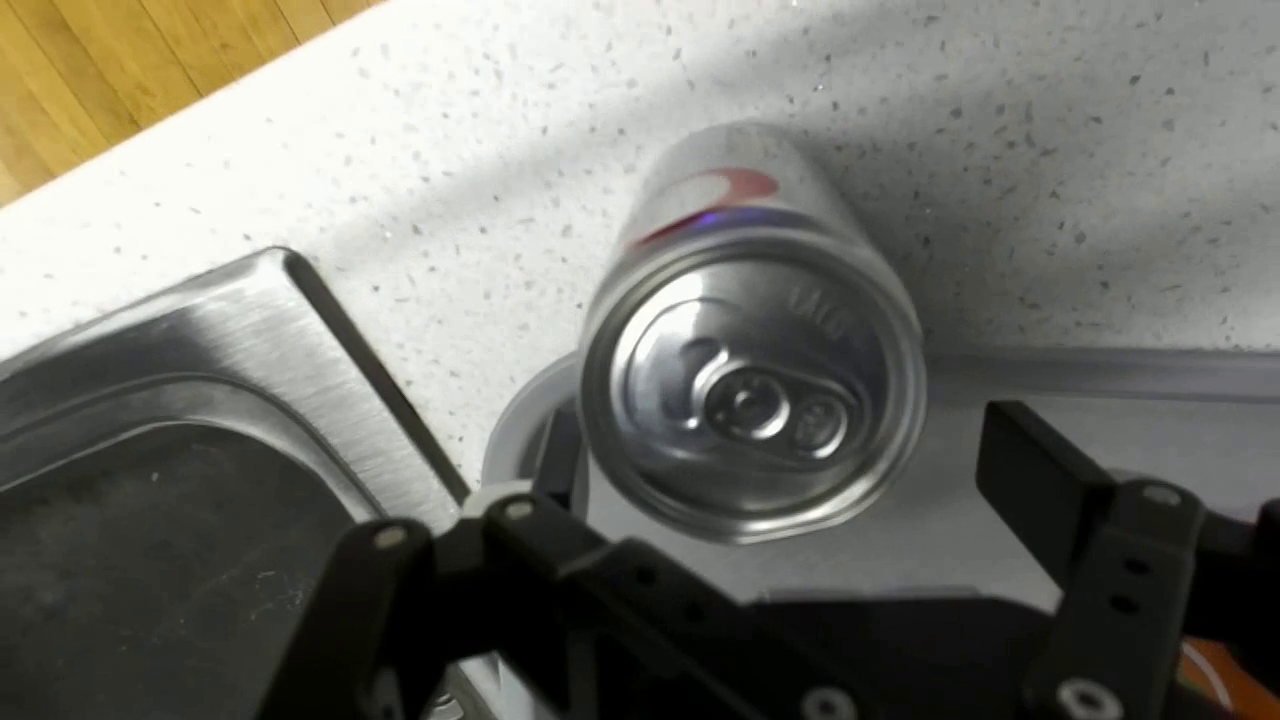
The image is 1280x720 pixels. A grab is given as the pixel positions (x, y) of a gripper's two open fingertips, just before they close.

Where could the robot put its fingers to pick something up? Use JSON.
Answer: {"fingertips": [[546, 351], [951, 297]]}

